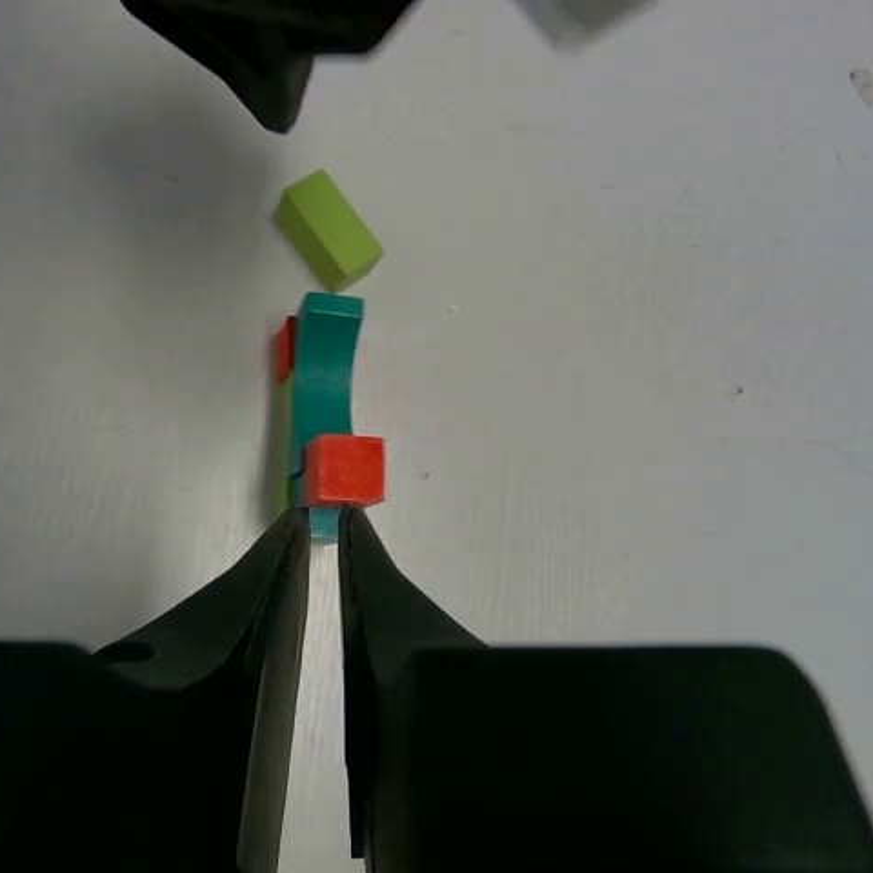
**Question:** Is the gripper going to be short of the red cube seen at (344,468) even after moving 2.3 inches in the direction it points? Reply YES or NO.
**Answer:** YES

